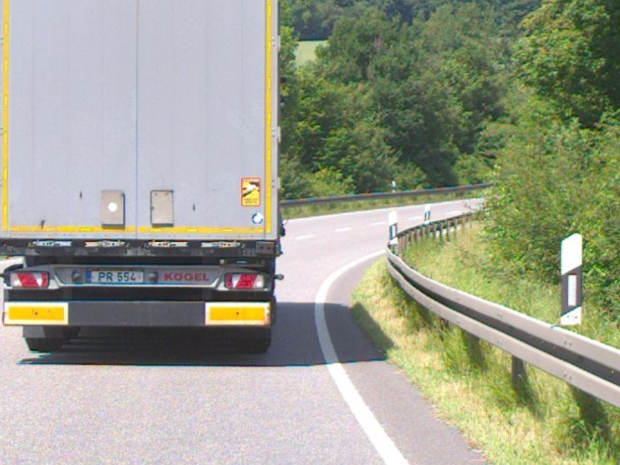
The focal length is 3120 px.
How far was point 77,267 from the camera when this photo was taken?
92.8 ft

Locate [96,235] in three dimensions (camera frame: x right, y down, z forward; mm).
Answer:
(-1828, 24, 26737)

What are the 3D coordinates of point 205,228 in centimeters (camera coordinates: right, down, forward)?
(-90, -3, 2676)

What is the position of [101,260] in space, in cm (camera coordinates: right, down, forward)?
(-194, 26, 2896)

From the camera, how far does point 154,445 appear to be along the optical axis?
19296 millimetres

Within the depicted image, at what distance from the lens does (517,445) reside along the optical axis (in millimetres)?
18820

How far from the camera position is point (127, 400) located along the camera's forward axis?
2360cm

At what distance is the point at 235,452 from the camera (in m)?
18.9

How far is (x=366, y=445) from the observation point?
64.0 ft

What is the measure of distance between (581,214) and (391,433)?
23568 mm

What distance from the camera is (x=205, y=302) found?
28.1 m

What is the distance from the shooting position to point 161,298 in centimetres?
2951

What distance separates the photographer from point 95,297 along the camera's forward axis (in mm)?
27247
